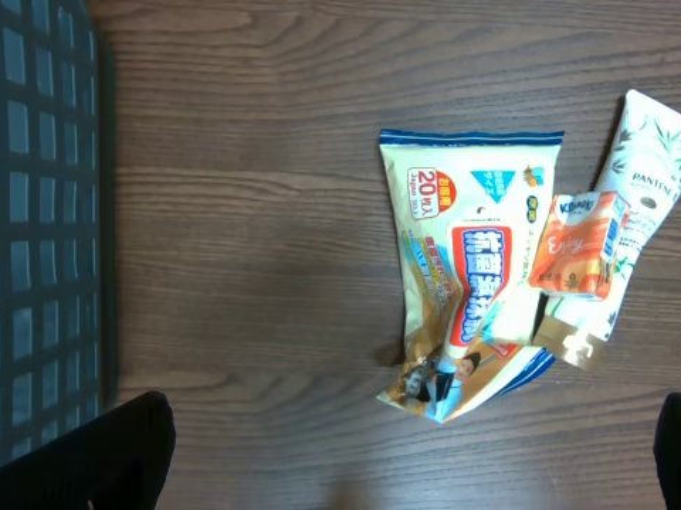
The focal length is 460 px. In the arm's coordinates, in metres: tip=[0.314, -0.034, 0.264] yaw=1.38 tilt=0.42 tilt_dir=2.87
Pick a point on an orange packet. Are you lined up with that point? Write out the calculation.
Orange packet: pixel (572, 269)
Spot straight below the gripper: (391, 286)
Error right in the image ~ 0.129 m
Error up in the image ~ 0.017 m
Image right, in the arm's axes = (cos(yaw), sin(yaw)) = (cos(1.38), sin(1.38)) = (0.190, 0.982)
Image up, in the arm's axes = (-sin(yaw), cos(yaw)) = (-0.982, 0.190)
Move = error right * image right + error up * image up = 0.129 * (0.190, 0.982) + 0.017 * (-0.982, 0.190) = (0.008, 0.130) m
New position = tip + move = (0.314, -0.034) + (0.008, 0.130) = (0.322, 0.096) m
Length of the move = sqrt(0.008**2 + 0.130**2) = 0.130 m
Lined up (within 0.02 m)? 0.130 >= 0.02, so no
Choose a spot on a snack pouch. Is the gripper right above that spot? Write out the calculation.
Snack pouch: pixel (471, 177)
Spot straight below the gripper: (391, 286)
Error right in the image ~ 0.056 m
Error up in the image ~ 0.082 m
Image right, in the arm's axes = (cos(yaw), sin(yaw)) = (cos(1.38), sin(1.38)) = (0.190, 0.982)
Image up, in the arm's axes = (-sin(yaw), cos(yaw)) = (-0.982, 0.190)
Move = error right * image right + error up * image up = 0.056 * (0.190, 0.982) + 0.082 * (-0.982, 0.190) = (-0.070, 0.071) m
New position = tip + move = (0.314, -0.034) + (-0.070, 0.071) = (0.244, 0.037) m
Length of the move = sqrt((-0.070)**2 + 0.071**2) = 0.100 m
Lined up (within 0.02 m)? 0.100 >= 0.02, so no
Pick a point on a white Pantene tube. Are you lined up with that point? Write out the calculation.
White Pantene tube: pixel (661, 143)
Spot straight below the gripper: (391, 286)
Error right in the image ~ 0.201 m
Error up in the image ~ 0.111 m
Image right, in the arm's axes = (cos(yaw), sin(yaw)) = (cos(1.38), sin(1.38)) = (0.190, 0.982)
Image up, in the arm's axes = (-sin(yaw), cos(yaw)) = (-0.982, 0.190)
Move = error right * image right + error up * image up = 0.201 * (0.190, 0.982) + 0.111 * (-0.982, 0.190) = (-0.071, 0.218) m
New position = tip + move = (0.314, -0.034) + (-0.071, 0.218) = (0.243, 0.184) m
Length of the move = sqrt((-0.071)**2 + 0.218**2) = 0.229 m
Lined up (within 0.02 m)? 0.229 >= 0.02, so no
